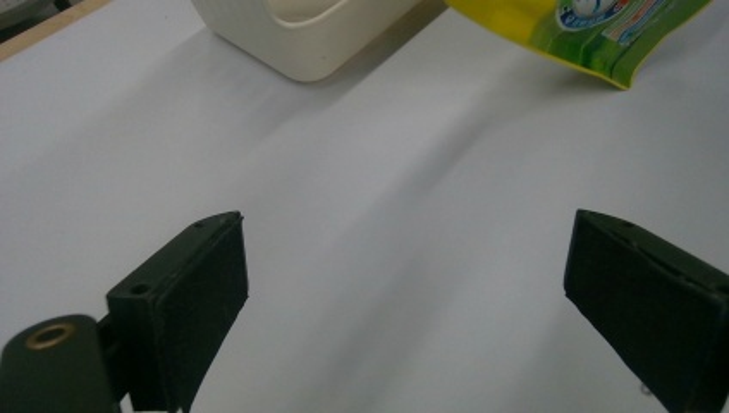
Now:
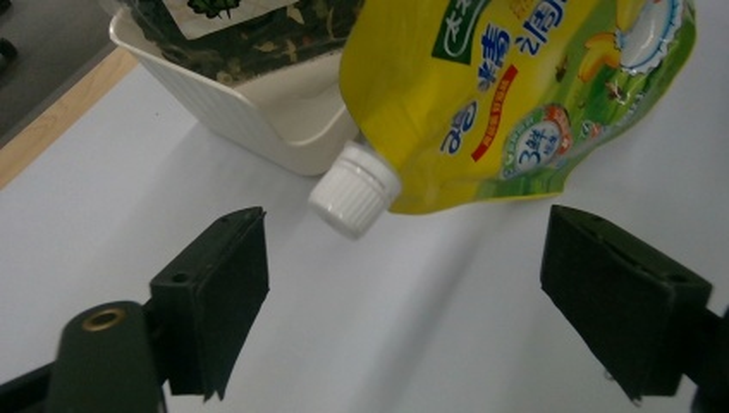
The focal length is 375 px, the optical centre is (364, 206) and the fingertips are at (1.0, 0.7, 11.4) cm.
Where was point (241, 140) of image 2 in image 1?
[240, 39]
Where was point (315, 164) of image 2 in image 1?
[313, 61]
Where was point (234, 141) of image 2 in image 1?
[235, 45]
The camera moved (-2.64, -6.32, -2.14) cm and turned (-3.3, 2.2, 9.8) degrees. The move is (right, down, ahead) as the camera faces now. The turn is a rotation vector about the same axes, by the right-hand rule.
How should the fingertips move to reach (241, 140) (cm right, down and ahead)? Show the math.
Match in image 1: (240, 39)
Lens distortion: small
Without the rotation = (240, 39) rotated by (3.3, -2.2, -9.8) degrees = (191, 36)
Parallax in y = 36 − 140 = -104 px
Pixels from centre = 36 − 206 = -170 px
Depth = (focal length × move down − pixels from centre × move ahead) ÷ parallax = (375 × (-6.32) − (-170) × (-2.14)) ÷ (-104) = (-2370 − 363.8) ÷ (-104) = -2733.8 ÷ (-104) = 26.3 cm
Right of the camera = (x − centre x) × depth ÷ focal length = (241 − 364) × 26.3 ÷ 375 = -8.6 cm
Down from the camera = (y − centre y) × depth ÷ focal length = (140 − 206) × 26.3 ÷ 375 = -4.6 cm
Offset = (right, down, depth) − fingertips = (-8.6, -4.6, 26.3) − (1.0, 0.7, 11.4) = (-9.6, -5.3, 14.9) cm
Between the fingers? no
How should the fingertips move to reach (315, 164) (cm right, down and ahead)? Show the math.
Match in image 1: (313, 61)
Lens distortion: small
Without the rotation = (313, 61) rotated by (3.3, -2.2, -9.8) degrees = (270, 47)
Parallax in y = 47 − 164 = -117 px
Pixels from centre = 47 − 206 = -159 px
Depth = (focal length × move down − pixels from centre × move ahead) ÷ parallax = (375 × (-6.32) − (-159) × (-2.14)) ÷ (-117) = (-2370 − 340.26) ÷ (-117) = -2710.26 ÷ (-117) = 23.2 cm
Right of the camera = (x − centre x) × depth ÷ focal length = (315 − 364) × 23.2 ÷ 375 = -3.0 cm
Down from the camera = (y − centre y) × depth ÷ focal length = (164 − 206) × 23.2 ÷ 375 = -2.6 cm
Offset = (right, down, depth) − fingertips = (-3.0, -2.6, 23.2) − (1.0, 0.7, 11.4) = (-4.0, -3.3, 11.8) cm
Between the fingers? no
